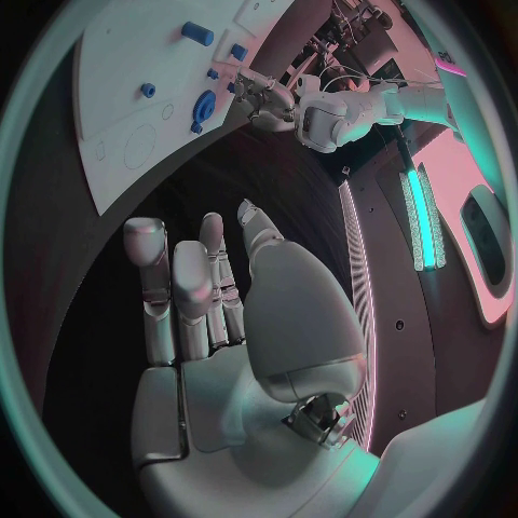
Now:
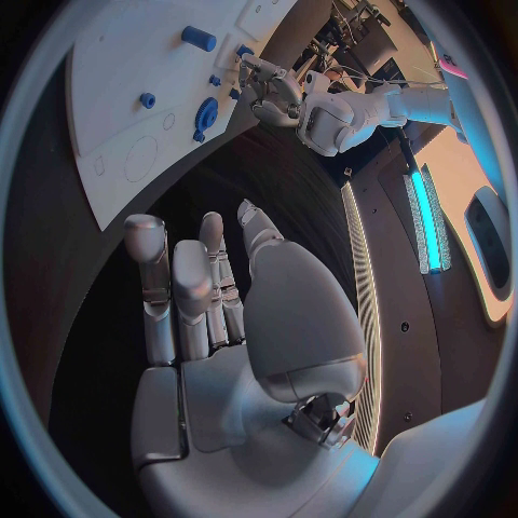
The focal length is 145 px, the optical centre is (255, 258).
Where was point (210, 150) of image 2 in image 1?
[208, 142]
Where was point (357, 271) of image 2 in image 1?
[353, 268]
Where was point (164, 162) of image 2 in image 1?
[162, 151]
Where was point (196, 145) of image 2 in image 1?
[194, 136]
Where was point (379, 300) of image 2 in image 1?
[374, 298]
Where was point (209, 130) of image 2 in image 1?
[207, 122]
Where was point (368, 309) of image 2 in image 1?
[364, 307]
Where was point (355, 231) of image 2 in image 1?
[352, 230]
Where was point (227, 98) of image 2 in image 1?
[224, 92]
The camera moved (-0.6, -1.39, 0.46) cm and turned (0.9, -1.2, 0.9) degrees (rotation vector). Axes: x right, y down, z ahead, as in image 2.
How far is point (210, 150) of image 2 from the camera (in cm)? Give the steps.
Same point in image 1: (208, 142)
Lens distortion: too large to triangulate
Estimated depth ≈ 39.5 cm
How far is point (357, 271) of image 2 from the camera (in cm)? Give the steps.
Same point in image 1: (353, 268)
Lens distortion: too large to triangulate
Estimated depth ≈ 141.4 cm
